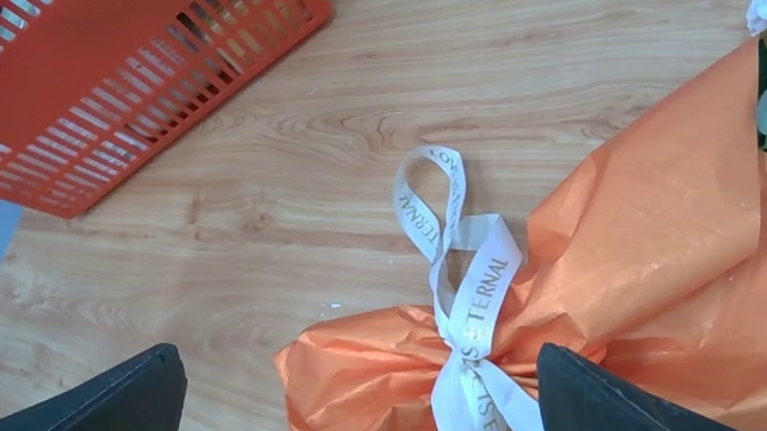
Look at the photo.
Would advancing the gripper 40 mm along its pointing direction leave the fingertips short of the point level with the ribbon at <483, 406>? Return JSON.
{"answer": true}

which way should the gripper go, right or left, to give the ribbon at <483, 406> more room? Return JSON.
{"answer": "left"}

